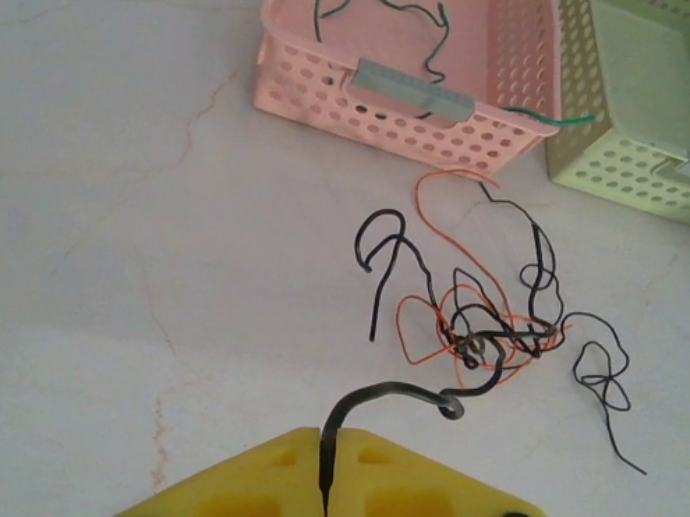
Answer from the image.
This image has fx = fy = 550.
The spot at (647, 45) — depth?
It's about 58.8 centimeters away.

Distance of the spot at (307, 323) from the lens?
The spot at (307, 323) sits about 34.2 centimeters away.

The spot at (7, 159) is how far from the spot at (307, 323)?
Close to 20.9 centimeters.

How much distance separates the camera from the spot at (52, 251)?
About 30.9 centimeters from the camera.

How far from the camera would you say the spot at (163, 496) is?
The spot at (163, 496) sits about 7.0 centimeters away.

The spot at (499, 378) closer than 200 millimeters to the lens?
No.

